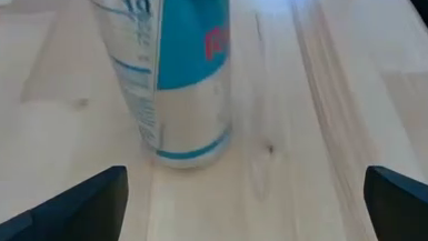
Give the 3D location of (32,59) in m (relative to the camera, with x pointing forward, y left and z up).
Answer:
(0.259, 0.132, 0.044)

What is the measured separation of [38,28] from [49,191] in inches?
6.03

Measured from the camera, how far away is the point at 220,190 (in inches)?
7.33

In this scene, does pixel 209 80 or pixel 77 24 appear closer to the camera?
pixel 209 80

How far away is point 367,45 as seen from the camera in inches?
9.81

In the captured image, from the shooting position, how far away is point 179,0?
0.398 ft

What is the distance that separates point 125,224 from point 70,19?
187 millimetres

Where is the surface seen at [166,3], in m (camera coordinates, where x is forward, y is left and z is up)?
(0.121, 0.016, 0.039)

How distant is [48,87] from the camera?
0.240 meters

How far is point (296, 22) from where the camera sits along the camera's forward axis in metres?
0.269

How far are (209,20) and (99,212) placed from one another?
0.081 metres

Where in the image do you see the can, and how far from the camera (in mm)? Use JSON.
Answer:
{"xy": [153, 31], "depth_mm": 128}

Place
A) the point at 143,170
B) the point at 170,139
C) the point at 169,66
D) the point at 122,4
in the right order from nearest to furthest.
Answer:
the point at 122,4 → the point at 169,66 → the point at 170,139 → the point at 143,170

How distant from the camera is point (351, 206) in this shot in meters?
0.177

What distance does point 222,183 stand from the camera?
188mm

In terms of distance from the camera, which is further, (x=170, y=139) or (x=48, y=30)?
(x=48, y=30)

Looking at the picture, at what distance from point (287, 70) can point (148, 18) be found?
0.134 metres

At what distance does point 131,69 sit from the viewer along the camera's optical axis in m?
0.145
